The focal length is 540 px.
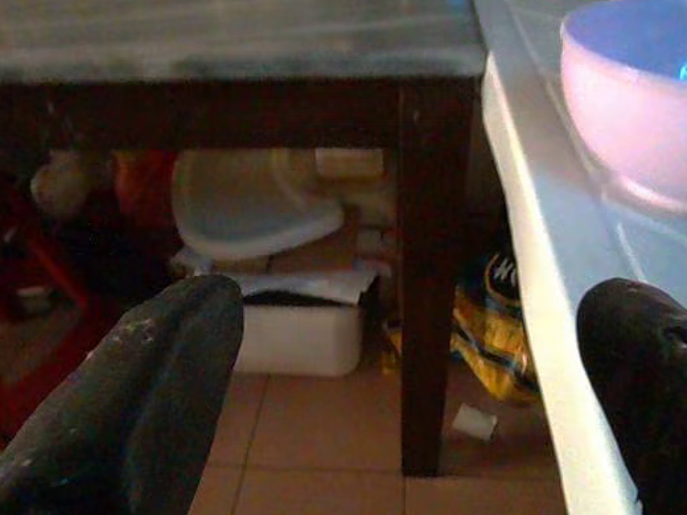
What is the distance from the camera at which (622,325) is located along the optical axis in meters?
0.085

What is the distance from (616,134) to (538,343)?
87mm

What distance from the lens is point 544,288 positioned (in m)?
0.206

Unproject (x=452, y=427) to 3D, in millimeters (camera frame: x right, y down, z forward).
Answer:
(188, 291, 901)

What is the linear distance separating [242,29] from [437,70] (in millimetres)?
176

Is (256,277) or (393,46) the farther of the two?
(256,277)

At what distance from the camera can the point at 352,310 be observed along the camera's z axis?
34.53 inches

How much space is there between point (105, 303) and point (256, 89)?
755mm

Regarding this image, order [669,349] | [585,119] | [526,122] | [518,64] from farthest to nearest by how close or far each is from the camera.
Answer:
[518,64] → [526,122] → [585,119] → [669,349]

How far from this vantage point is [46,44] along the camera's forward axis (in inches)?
18.39

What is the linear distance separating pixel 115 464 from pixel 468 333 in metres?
0.816

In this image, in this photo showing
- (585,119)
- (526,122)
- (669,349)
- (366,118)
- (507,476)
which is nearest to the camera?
(669,349)

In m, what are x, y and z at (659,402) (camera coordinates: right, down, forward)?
(0.045, 0.020, 0.072)

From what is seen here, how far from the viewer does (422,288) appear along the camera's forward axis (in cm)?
57.3

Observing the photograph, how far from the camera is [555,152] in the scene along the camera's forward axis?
26.9 cm

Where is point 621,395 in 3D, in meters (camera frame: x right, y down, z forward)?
(0.045, 0.022, 0.082)

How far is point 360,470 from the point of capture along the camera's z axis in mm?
865

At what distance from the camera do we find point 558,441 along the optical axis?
6.63 inches

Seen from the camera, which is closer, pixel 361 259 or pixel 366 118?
pixel 366 118

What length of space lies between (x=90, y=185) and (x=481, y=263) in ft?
2.486

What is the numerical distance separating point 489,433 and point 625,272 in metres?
0.768

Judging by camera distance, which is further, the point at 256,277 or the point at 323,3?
the point at 256,277

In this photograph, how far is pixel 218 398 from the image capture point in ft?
0.303
